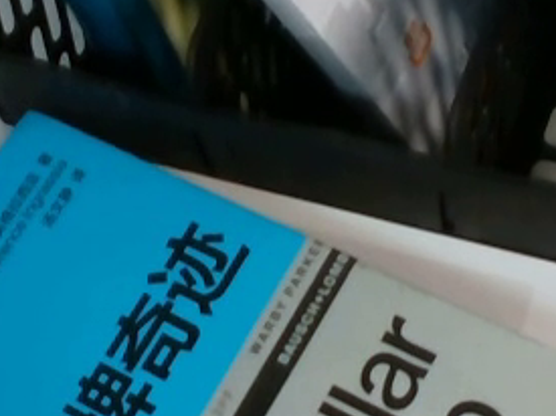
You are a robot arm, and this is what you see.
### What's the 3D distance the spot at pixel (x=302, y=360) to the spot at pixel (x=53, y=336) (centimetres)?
They're about 8.0 centimeters apart.

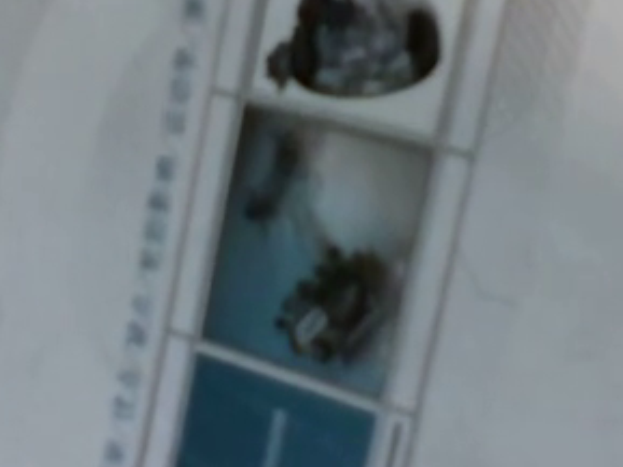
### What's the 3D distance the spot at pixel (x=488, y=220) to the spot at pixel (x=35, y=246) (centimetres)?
They're about 5.9 centimeters apart.

